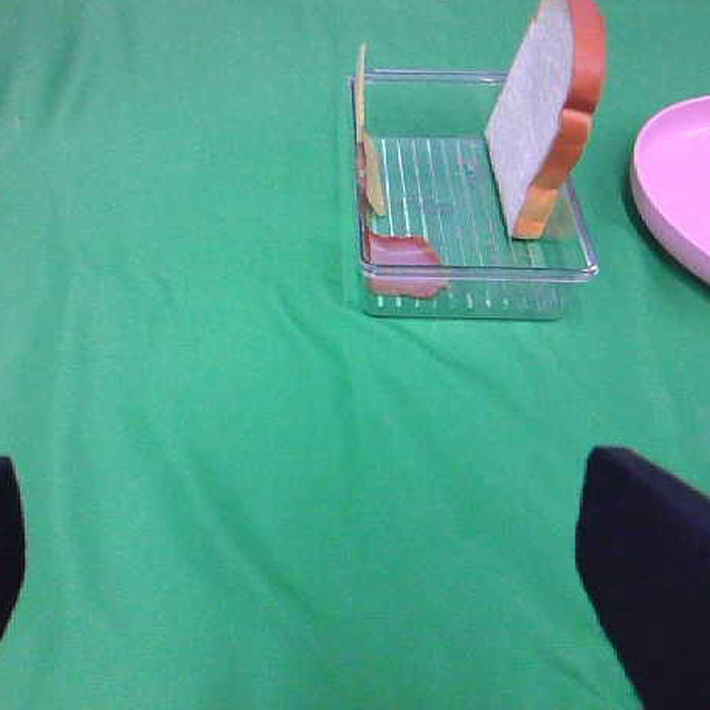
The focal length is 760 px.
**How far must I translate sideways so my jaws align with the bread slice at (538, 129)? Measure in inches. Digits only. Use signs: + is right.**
+5.9

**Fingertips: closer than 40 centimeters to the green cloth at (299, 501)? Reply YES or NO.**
YES.

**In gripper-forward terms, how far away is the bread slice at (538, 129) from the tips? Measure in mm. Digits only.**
369

